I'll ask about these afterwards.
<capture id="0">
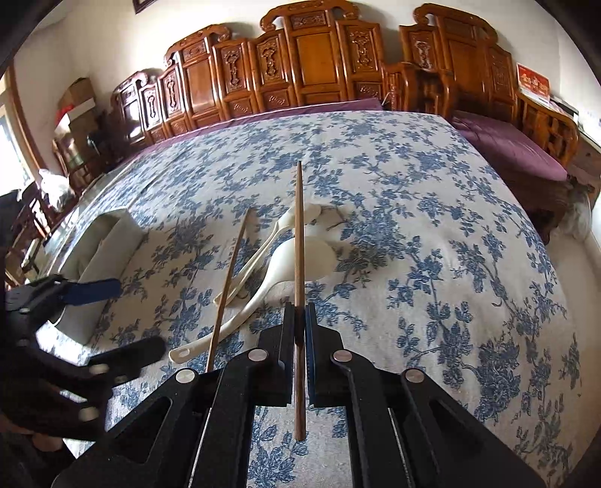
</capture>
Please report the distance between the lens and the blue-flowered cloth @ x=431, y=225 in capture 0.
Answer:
In camera coordinates, the blue-flowered cloth @ x=431, y=225 in capture 0 has a depth of 215 mm.
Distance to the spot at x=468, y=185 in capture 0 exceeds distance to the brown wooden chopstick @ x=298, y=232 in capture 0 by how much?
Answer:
The distance from the camera to the spot at x=468, y=185 in capture 0 exceeds that to the brown wooden chopstick @ x=298, y=232 in capture 0 by 92 mm.
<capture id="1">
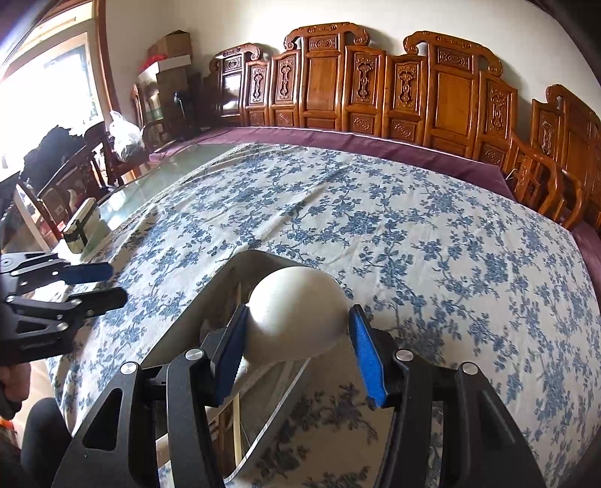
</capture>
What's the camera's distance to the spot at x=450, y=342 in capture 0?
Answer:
From the lens, the spot at x=450, y=342 in capture 0 is about 137 mm away.
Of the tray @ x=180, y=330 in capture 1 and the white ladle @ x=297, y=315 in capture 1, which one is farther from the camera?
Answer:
Seen from the camera, of the white ladle @ x=297, y=315 in capture 1 and the tray @ x=180, y=330 in capture 1 the further one is the tray.
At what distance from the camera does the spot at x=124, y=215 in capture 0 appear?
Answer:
Judging by eye, the spot at x=124, y=215 in capture 0 is 258 mm from the camera.
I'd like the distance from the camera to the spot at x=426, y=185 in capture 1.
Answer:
Looking through the camera, the spot at x=426, y=185 in capture 1 is about 425 mm away.
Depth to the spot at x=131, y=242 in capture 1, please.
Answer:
The spot at x=131, y=242 in capture 1 is at a depth of 358 mm.
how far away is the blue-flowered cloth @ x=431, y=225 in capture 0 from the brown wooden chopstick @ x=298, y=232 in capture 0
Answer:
Between the brown wooden chopstick @ x=298, y=232 in capture 0 and the blue-flowered cloth @ x=431, y=225 in capture 0, the distance is 153 mm.
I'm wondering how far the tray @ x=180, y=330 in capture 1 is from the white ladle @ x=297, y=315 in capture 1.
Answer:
Between the white ladle @ x=297, y=315 in capture 1 and the tray @ x=180, y=330 in capture 1, the distance is 143 mm.
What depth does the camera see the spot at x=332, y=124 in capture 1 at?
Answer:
The spot at x=332, y=124 in capture 1 lies at roughly 1123 mm from the camera.
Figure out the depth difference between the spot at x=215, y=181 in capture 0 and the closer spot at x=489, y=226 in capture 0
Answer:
From the viewpoint, the spot at x=215, y=181 in capture 0 is farther than the spot at x=489, y=226 in capture 0 by approximately 163 mm.
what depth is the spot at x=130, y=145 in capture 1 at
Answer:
The camera sees the spot at x=130, y=145 in capture 1 at a depth of 1259 mm.
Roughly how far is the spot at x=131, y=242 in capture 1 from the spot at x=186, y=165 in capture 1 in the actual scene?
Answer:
The real-world distance between the spot at x=131, y=242 in capture 1 and the spot at x=186, y=165 in capture 1 is approximately 378 mm.
